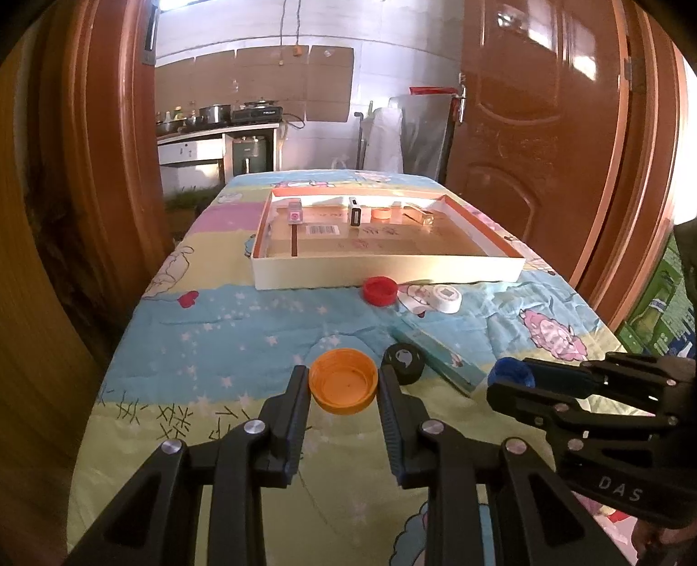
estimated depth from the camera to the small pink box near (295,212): 0.35 m
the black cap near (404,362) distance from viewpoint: 0.18 m
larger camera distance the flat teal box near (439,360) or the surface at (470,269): the surface at (470,269)
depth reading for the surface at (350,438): 0.14 m
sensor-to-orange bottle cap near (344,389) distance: 0.11 m
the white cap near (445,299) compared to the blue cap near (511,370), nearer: the blue cap
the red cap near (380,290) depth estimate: 0.25 m
